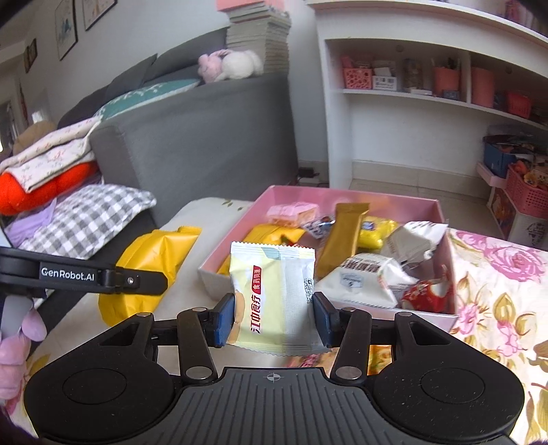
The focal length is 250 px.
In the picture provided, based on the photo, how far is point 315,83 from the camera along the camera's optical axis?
0.936 m

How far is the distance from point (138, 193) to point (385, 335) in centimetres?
47.9

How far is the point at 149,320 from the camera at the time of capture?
81 millimetres

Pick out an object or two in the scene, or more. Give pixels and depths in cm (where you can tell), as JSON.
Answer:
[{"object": "floral cloth", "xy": [500, 274]}, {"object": "pale yellow-and-white biscuit packet", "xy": [274, 294], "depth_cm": 13.8}, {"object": "white packet", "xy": [363, 279], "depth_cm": 19.8}, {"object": "gold bar", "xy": [344, 240], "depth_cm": 25.5}, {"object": "pink box", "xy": [349, 196]}, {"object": "loose snack", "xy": [376, 359], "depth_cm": 17.9}]

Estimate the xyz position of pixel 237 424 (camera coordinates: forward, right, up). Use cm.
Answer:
(4.0, -0.7, -3.7)

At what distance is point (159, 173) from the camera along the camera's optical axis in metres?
0.500

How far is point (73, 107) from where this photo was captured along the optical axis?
1.528 metres

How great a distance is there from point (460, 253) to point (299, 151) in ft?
3.250

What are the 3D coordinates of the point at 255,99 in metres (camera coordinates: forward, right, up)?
(0.746, -0.062, 0.447)

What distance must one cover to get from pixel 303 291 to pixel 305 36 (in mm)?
1108

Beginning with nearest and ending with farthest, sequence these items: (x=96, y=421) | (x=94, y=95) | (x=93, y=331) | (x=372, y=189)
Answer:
1. (x=96, y=421)
2. (x=93, y=331)
3. (x=372, y=189)
4. (x=94, y=95)

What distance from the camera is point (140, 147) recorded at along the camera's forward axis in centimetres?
44.1

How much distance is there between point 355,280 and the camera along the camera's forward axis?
203 mm

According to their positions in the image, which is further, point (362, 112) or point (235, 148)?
point (362, 112)

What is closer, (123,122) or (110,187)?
(123,122)

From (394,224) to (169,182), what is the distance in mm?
464

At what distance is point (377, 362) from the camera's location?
177 millimetres

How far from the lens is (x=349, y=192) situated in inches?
13.40
